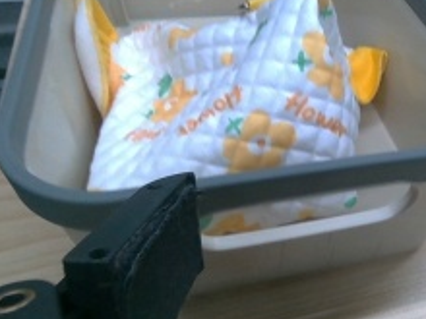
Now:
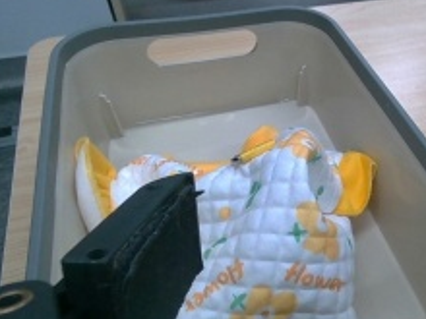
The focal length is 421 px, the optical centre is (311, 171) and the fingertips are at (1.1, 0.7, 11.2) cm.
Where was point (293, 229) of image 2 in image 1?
[297, 57]
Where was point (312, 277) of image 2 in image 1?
[314, 112]
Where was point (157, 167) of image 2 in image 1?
[160, 28]
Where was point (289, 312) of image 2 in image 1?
[286, 146]
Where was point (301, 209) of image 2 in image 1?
[307, 39]
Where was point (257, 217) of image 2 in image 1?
[260, 47]
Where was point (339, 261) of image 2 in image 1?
[343, 106]
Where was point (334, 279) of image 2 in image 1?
[336, 120]
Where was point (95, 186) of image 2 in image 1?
[96, 39]
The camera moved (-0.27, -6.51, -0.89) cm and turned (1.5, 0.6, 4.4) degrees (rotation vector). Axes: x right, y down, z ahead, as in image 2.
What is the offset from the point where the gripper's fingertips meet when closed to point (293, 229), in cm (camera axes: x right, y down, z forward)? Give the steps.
Same point in image 1: (297, 57)
Lens distortion: small
Corrected for the turn = (297, 57) rotated by (-1.5, -0.6, -4.4) degrees = (284, 70)
Parallax in y = 70 - 229 = -159 px
Pixels from centre = 70 - 171 = -101 px
Depth = (focal length * move down - pixels from centre * move ahead) / parallax = (421 * (-6.51) - (-101) * (-0.89)) / (-159) = (-2740.71 - 89.89) / (-159) = -2830.6 / (-159) = 17.8 cm
Right of the camera = (x - centre x) * depth / focal length = (293 - 311) * 17.8 / 421 = -0.8 cm
Down from the camera = (y - centre y) * depth / focal length = (229 - 171) * 17.8 / 421 = 2.5 cm
Offset = (right, down, depth) - fingertips = (-0.8, 2.5, 17.8) - (1.1, 0.7, 11.2) = (-1.9, 1.8, 6.6) cm
Is that point where the fingertips would close? no
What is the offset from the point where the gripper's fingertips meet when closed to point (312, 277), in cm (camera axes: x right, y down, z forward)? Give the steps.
Same point in image 1: (314, 112)
Lens distortion: small
Corrected for the turn = (314, 112) rotated by (-1.5, -0.6, -4.4) degrees = (305, 123)
Parallax in y = 123 - 277 = -154 px
Pixels from centre = 123 - 171 = -48 px
Depth = (focal length * move down - pixels from centre * move ahead) / parallax = (421 * (-6.51) - (-48) * (-0.89)) / (-154) = (-2740.71 - 42.72) / (-154) = -2783.43 / (-154) = 18.1 cm
Right of the camera = (x - centre x) * depth / focal length = (312 - 311) * 18.1 / 421 = 0.0 cm
Down from the camera = (y - centre y) * depth / focal length = (277 - 171) * 18.1 / 421 = 4.6 cm
Offset = (right, down, depth) - fingertips = (0.0, 4.6, 18.1) - (1.1, 0.7, 11.2) = (-1.1, 3.9, 6.9) cm
Is that point where the fingertips would close? no
